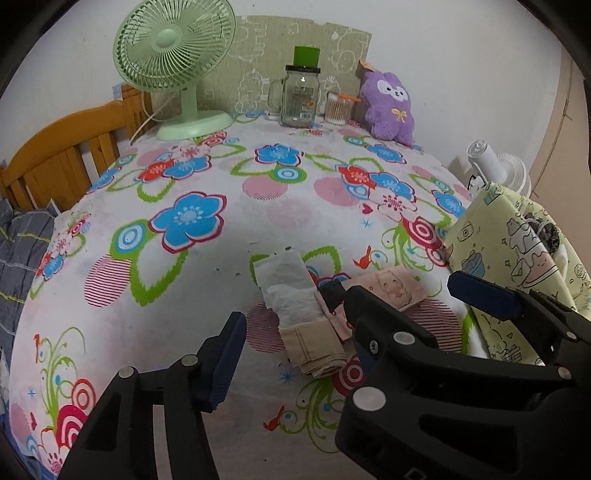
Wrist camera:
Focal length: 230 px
Operator: Could you estimate how far the spot at (115, 195) is from the camera?
[A] 232 millimetres
[B] 494 millimetres
Robot: A
Operator: Estimate how far from the lens the spot at (357, 186) is.
[A] 541 millimetres
[B] 285 millimetres
Robot: B
Operator: Straight-line distance, the spot at (286, 257) to the spot at (409, 116)?
[A] 3167 millimetres
[B] 528 millimetres
[C] 1743 millimetres
[D] 959 millimetres
Robot: B
Operator: Distance of the spot at (409, 116) from camera < 800 millimetres?
[A] Yes
[B] No
Robot: A
